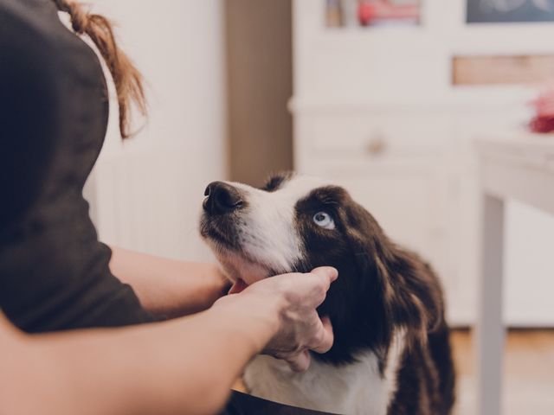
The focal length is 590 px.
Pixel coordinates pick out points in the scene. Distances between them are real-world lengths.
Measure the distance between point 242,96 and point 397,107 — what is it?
2.04ft

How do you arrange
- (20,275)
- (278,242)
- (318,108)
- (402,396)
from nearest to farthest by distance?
(20,275)
(278,242)
(402,396)
(318,108)

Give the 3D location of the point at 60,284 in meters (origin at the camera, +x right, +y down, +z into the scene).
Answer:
(-0.13, 0.05, 0.36)

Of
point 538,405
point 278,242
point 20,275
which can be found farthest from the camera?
point 538,405

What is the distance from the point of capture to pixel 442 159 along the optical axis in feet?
5.59

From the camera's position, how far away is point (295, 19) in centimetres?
187

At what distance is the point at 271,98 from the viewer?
87.6 inches

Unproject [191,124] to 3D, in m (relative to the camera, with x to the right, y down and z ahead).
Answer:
(-0.12, -0.12, 0.84)

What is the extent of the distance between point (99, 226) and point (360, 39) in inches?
57.2

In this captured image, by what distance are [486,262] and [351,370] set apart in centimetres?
57

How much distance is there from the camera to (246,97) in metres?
2.12

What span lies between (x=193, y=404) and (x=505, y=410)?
1.16 meters

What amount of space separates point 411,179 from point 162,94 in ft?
3.53

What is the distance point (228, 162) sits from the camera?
1.01 m

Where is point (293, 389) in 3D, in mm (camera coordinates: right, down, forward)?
(15, 157, 510)

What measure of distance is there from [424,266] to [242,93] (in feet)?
5.10

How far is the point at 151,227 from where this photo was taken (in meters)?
0.63

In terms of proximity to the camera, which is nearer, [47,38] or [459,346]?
[47,38]

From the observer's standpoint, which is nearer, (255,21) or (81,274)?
(81,274)

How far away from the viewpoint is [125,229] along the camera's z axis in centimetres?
62

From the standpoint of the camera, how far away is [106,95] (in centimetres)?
46

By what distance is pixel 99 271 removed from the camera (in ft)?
1.30

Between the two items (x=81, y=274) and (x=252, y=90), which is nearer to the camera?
(x=81, y=274)
